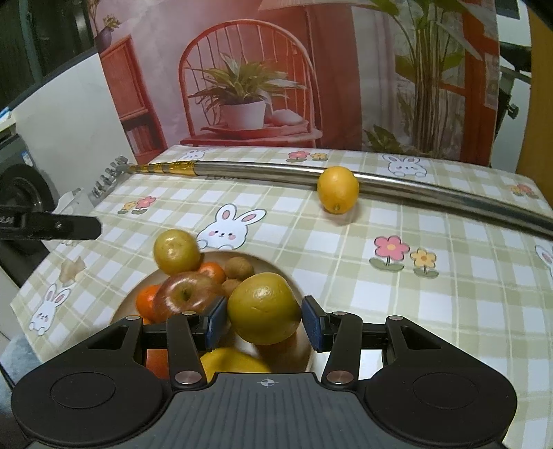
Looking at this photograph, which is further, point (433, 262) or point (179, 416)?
point (433, 262)

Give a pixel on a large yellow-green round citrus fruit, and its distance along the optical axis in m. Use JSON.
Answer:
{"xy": [263, 308], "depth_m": 0.121}

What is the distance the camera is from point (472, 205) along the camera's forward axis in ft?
0.865

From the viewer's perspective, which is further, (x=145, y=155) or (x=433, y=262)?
(x=145, y=155)

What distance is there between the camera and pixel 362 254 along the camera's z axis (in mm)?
269

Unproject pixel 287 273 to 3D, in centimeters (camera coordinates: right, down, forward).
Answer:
(2.1, 3.3, 26.9)

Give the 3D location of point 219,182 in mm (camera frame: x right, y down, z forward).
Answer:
(-84, -105, 444)

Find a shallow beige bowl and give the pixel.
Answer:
(303, 349)

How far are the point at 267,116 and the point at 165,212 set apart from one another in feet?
1.445

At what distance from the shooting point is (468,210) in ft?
0.886

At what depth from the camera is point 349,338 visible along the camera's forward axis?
3.11 inches

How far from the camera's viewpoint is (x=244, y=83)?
2.020 ft

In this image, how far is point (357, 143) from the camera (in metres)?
0.645

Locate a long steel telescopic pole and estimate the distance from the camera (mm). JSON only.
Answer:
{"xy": [431, 193], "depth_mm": 290}

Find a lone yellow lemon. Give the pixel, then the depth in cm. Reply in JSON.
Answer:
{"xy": [337, 189], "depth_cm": 29.9}

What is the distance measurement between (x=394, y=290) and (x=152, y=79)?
0.873m

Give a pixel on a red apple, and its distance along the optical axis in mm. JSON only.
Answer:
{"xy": [185, 295], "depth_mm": 167}

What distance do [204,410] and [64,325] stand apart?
1.140 ft

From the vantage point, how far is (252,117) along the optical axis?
2.257 feet

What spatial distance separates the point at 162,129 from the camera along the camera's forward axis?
793mm

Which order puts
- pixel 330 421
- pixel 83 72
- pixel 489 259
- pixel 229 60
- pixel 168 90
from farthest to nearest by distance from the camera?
pixel 83 72 > pixel 168 90 > pixel 229 60 > pixel 489 259 > pixel 330 421

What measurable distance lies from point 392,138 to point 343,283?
53.8 cm
